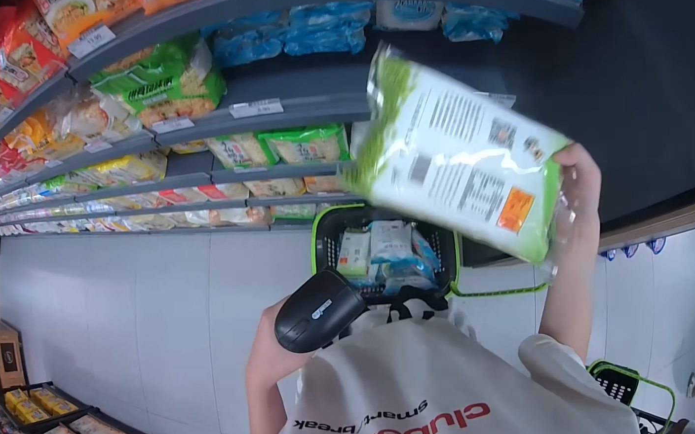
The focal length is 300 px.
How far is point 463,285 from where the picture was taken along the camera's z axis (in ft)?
4.886

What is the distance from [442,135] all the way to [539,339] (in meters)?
0.288

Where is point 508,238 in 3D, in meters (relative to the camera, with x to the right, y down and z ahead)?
(0.151, 0.019, 0.253)

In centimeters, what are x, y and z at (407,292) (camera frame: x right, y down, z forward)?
(21.1, 26.4, 102.3)

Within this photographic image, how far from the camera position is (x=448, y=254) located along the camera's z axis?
1.099 m

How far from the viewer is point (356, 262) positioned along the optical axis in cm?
121.5

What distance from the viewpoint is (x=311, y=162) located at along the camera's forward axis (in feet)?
2.693

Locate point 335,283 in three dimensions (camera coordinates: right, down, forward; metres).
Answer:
(-0.013, 0.070, 0.312)

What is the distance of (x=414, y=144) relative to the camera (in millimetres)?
244

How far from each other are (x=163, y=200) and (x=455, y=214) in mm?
1268

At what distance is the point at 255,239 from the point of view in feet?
5.165

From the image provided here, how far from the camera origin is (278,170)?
2.910 ft

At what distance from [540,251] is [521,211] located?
0.055 m

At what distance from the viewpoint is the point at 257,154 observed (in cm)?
79.7

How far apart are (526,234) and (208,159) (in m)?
0.922

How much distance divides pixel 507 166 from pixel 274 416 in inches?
16.11

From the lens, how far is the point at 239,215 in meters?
1.279

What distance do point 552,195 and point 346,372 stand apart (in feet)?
1.097
